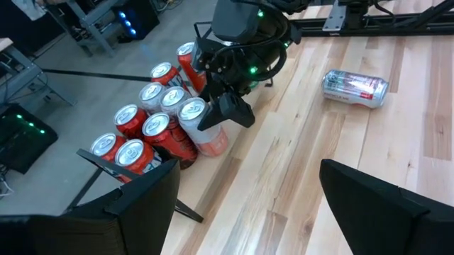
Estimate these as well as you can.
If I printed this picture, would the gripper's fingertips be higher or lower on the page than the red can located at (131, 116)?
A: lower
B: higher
A

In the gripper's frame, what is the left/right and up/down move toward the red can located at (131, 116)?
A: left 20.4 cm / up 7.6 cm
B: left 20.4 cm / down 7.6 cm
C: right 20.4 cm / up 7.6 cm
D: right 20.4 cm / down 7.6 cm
B

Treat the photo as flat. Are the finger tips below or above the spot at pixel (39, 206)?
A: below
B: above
B

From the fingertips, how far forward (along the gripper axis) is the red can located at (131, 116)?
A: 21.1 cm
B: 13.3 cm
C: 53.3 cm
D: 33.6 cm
D

